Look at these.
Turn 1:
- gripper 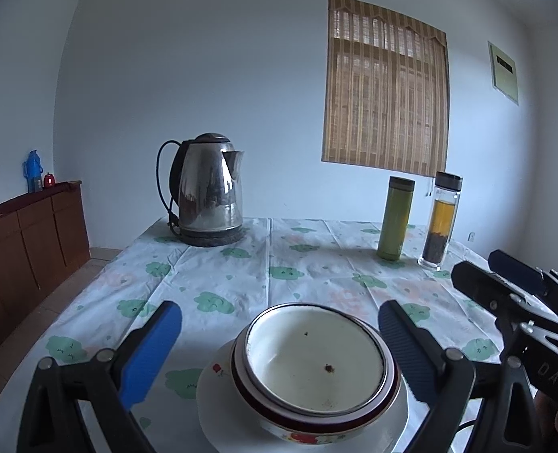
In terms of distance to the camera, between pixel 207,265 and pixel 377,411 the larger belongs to pixel 207,265.
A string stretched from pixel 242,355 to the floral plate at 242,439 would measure 7 centimeters.
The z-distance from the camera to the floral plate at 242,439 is 12 centimeters.
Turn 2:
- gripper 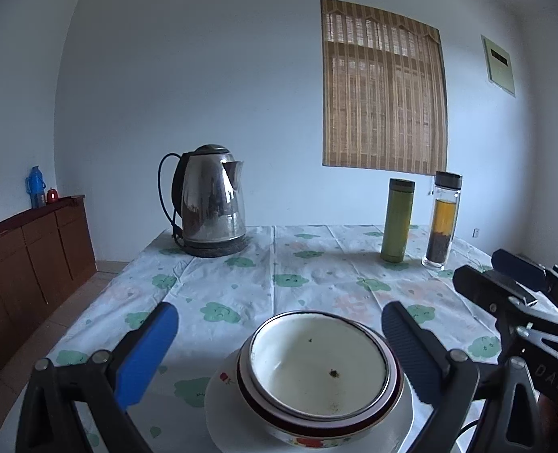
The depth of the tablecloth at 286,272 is 47 centimeters.
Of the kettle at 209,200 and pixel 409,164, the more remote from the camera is pixel 409,164.
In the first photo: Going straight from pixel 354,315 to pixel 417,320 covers 10 centimeters.
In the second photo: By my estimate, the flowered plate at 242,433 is 13 centimeters from the camera.
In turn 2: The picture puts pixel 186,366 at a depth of 24 centimeters.
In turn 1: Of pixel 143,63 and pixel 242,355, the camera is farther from pixel 143,63.
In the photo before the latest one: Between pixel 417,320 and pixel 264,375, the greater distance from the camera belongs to pixel 417,320.
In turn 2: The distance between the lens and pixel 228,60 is 150 centimeters.
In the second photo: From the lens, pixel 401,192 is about 48 centimeters away.
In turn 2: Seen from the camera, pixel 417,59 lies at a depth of 154 centimeters.
